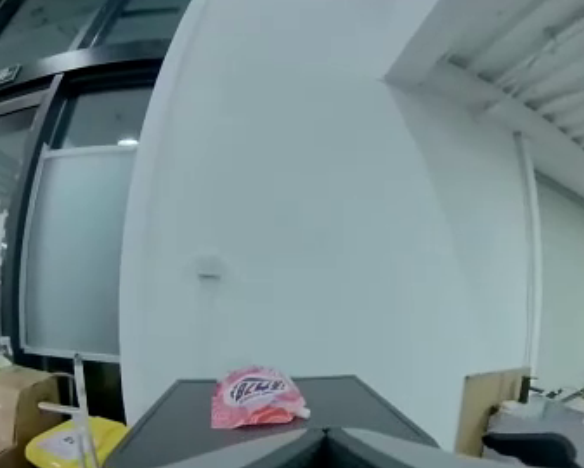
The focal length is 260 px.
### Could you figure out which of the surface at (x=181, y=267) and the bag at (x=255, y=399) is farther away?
surface at (x=181, y=267)

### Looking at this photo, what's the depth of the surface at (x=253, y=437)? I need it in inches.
15.4

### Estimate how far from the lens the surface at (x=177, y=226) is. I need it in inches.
43.2

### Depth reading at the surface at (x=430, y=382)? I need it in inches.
41.8

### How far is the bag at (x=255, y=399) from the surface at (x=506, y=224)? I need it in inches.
68.9

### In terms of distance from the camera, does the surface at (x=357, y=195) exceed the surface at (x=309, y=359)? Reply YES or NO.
YES.

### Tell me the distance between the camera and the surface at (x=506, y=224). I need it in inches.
54.0

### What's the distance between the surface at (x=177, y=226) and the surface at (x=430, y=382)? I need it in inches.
55.8

